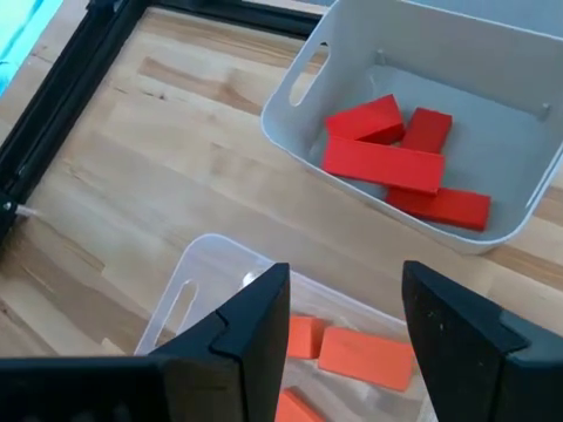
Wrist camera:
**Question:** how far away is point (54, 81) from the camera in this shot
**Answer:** 54 centimetres.

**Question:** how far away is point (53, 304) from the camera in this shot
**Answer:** 44 centimetres.

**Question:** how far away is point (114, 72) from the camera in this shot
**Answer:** 52 centimetres.

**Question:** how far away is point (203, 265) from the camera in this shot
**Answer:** 29 centimetres.

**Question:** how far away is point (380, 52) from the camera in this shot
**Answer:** 34 centimetres.

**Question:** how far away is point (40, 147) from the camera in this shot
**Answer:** 51 centimetres.

